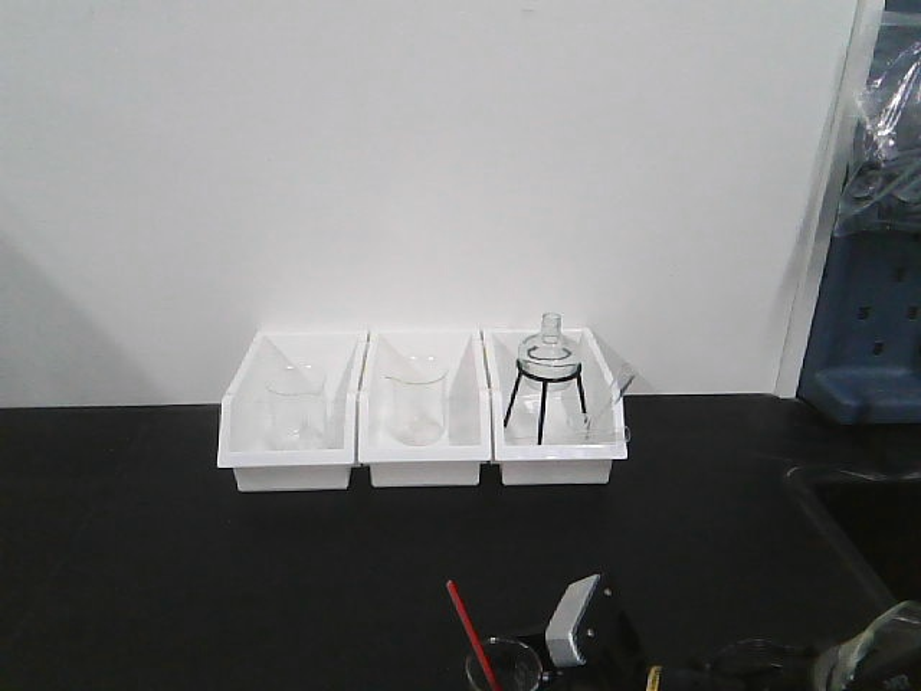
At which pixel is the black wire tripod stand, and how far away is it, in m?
(543, 393), 1.019 m
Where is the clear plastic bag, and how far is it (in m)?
(882, 193), 0.850 m
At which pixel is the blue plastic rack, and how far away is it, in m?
(861, 366), 1.013 m
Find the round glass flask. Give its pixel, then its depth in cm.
(551, 353), 89.2 cm
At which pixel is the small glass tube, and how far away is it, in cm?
(616, 396), 83.6 cm
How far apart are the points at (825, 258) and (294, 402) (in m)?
0.758
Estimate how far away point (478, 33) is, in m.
0.848
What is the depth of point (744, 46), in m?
0.869
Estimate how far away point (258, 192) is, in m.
0.915
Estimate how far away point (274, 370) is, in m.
0.995
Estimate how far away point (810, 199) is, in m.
0.945
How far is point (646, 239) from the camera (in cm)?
95.7
